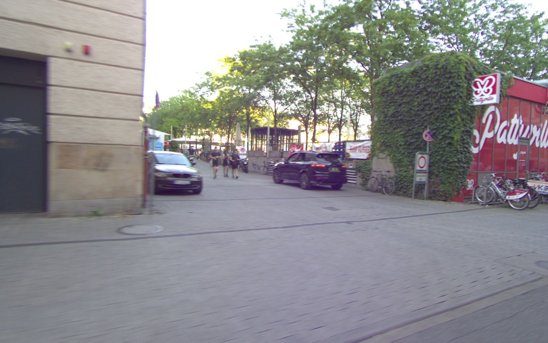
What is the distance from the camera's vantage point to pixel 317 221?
7.43 m

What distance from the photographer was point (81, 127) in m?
6.75

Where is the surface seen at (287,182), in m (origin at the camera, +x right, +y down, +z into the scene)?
(0.73, 0.56, 16.85)

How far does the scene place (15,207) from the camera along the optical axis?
22.4 ft

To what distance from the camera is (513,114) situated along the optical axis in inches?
554

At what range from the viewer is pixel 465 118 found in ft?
38.4

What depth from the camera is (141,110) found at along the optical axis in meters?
7.95

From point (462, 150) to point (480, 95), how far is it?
2003 millimetres

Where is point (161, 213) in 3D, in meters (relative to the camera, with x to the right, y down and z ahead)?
(-2.56, 0.92, 7.47)

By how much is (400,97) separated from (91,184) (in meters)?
11.8

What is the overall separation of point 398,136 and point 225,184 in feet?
26.0

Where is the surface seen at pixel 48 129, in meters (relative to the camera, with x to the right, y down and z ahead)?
(-4.44, -0.79, 6.49)

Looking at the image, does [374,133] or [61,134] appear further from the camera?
[374,133]

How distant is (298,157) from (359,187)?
10.9 ft

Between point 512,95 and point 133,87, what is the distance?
15098 millimetres

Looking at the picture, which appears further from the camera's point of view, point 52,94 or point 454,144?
point 454,144

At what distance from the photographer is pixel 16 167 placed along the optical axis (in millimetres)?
6855

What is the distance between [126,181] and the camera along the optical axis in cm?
717

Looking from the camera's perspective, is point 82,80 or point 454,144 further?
point 454,144

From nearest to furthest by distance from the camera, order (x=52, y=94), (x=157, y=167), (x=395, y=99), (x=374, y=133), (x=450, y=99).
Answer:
(x=52, y=94), (x=157, y=167), (x=450, y=99), (x=395, y=99), (x=374, y=133)

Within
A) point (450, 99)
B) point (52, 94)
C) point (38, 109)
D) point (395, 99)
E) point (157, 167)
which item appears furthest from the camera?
point (395, 99)

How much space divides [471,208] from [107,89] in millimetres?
10872

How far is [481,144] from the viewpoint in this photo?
12.9m
